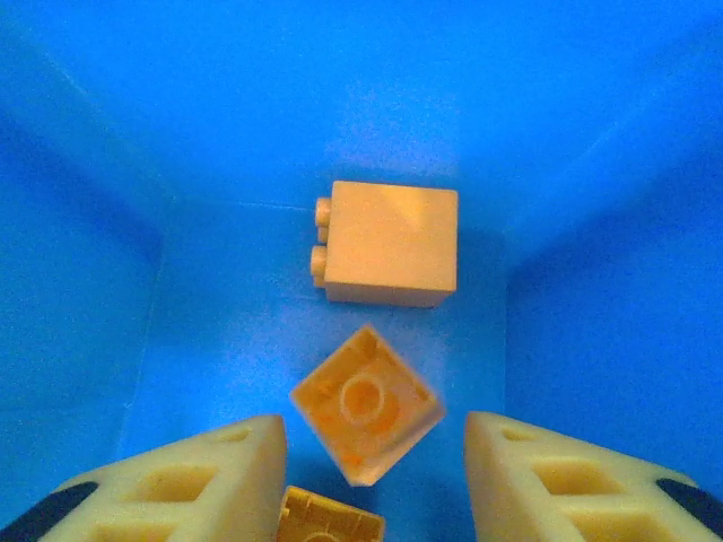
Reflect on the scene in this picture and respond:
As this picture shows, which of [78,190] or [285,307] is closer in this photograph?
[78,190]

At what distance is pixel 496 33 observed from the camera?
82mm

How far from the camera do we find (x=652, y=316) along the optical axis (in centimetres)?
9.1

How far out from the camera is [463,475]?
0.471 ft

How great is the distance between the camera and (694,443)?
7.8 centimetres

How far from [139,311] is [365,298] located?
0.075m

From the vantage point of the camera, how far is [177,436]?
0.466 ft

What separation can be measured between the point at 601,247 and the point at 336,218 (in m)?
0.072

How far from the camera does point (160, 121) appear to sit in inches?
4.65

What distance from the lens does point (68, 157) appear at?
0.354ft

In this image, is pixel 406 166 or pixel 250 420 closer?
pixel 250 420

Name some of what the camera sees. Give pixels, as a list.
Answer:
- tilted brick (365, 416)

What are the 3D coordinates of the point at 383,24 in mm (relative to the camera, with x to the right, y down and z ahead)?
(3, -47, 83)

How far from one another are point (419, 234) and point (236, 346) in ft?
0.237

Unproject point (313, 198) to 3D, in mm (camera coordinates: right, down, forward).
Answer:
(-18, -25, 153)

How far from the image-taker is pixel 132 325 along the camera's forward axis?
14.2cm

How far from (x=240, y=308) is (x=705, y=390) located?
12.8 cm

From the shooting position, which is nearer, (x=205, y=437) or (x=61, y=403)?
(x=205, y=437)
